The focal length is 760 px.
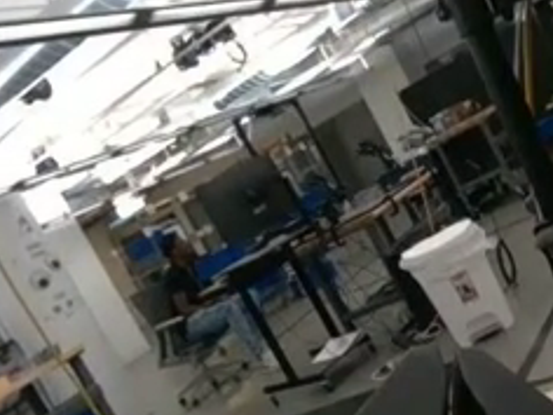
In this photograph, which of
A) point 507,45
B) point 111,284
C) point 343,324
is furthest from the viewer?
point 111,284

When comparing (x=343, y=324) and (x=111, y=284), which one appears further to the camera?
(x=111, y=284)

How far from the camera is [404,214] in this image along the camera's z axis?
17.697 feet

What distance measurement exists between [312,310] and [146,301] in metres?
1.20

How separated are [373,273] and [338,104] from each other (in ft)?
4.48

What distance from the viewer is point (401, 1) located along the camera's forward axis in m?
5.83

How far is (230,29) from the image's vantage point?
5773mm

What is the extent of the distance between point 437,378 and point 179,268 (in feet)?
17.85

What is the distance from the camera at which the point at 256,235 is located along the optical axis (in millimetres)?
4988

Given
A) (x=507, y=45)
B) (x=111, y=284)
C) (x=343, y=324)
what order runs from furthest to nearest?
(x=111, y=284) → (x=343, y=324) → (x=507, y=45)

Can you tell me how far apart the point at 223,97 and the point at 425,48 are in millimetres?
1592

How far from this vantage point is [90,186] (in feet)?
19.52

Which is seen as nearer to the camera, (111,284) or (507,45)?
(507,45)

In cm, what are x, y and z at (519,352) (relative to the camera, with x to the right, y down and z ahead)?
(119.9, 71.7, 360.1)

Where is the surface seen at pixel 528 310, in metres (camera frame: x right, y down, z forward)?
(1.405, 0.573, 4.068)

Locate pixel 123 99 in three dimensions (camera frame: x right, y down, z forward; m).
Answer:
(-1.101, -0.785, 5.825)

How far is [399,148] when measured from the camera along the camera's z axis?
5.66 m

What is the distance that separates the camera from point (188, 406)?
586.4 centimetres

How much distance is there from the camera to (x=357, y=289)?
5.41 metres

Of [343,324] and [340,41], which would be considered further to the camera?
[340,41]

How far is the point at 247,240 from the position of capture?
4952 mm

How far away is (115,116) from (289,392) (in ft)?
8.02

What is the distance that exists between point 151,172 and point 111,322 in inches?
46.02
